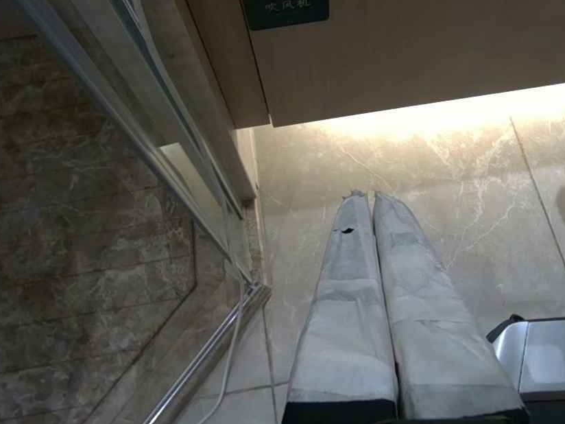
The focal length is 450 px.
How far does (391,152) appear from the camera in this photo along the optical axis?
0.93 m

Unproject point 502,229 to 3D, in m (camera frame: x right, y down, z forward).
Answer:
(0.427, 0.033, 0.831)

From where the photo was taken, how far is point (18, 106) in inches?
40.57

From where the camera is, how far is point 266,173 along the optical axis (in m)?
0.95

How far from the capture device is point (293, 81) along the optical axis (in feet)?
2.13

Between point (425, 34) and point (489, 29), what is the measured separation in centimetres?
9.3

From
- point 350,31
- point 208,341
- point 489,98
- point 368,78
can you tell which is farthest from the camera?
point 489,98

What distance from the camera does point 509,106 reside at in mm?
923

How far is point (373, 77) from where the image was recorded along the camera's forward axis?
2.163 feet

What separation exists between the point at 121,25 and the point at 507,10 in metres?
0.48

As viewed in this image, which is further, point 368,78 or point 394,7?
point 368,78

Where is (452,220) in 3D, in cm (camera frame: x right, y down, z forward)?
(33.3, 1.6, 85.3)

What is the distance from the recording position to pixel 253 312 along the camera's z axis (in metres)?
0.81

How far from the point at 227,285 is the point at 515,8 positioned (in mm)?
625

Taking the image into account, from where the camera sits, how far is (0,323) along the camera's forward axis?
0.83m

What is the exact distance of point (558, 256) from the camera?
79.6 centimetres

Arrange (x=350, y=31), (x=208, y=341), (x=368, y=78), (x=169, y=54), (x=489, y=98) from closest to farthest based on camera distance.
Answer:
(x=169, y=54)
(x=350, y=31)
(x=368, y=78)
(x=208, y=341)
(x=489, y=98)

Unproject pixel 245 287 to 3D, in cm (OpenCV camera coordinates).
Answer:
(-6.6, 13.0, 77.7)

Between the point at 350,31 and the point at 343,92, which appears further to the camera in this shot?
the point at 343,92

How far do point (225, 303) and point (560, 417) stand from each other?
0.54m

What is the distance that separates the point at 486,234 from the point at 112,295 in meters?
0.71

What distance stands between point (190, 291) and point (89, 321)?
17.6 cm

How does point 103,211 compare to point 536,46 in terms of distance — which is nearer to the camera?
point 536,46
